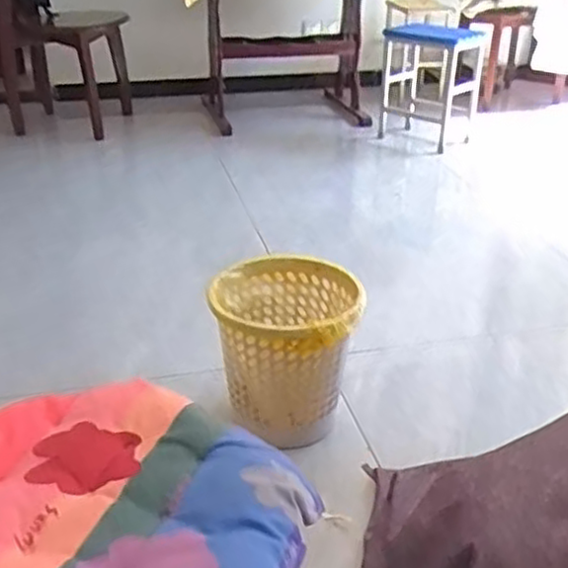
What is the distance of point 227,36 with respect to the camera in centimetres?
279.0

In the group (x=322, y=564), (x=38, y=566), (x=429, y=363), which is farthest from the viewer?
(x=429, y=363)

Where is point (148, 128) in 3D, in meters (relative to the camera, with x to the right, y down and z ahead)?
(-0.518, -0.593, 2.819)

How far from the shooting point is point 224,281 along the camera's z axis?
1.315 meters

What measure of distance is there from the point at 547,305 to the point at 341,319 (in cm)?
91.8

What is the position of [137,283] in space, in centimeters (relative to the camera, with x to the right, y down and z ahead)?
(-37.5, -0.2, 188.1)

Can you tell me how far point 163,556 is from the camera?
0.559 m

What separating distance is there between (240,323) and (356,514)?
0.361 m

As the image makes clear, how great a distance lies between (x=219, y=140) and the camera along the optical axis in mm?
2639

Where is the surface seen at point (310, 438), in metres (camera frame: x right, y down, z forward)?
(0.047, 0.273, 1.291)

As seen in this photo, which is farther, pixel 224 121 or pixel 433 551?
pixel 224 121

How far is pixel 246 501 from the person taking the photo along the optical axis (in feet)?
2.020

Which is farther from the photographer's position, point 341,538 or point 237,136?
point 237,136

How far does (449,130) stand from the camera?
2.799m

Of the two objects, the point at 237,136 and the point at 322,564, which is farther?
the point at 237,136

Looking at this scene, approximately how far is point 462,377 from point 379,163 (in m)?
1.562

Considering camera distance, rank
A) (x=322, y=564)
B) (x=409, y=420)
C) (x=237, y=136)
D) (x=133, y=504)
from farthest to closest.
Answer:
(x=237, y=136) → (x=409, y=420) → (x=322, y=564) → (x=133, y=504)

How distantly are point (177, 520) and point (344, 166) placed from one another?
241.6 centimetres

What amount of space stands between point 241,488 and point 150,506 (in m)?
0.079

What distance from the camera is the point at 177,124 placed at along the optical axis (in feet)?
9.520

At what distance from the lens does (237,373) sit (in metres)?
1.236

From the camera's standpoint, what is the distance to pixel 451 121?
280.4 cm

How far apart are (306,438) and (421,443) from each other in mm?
203
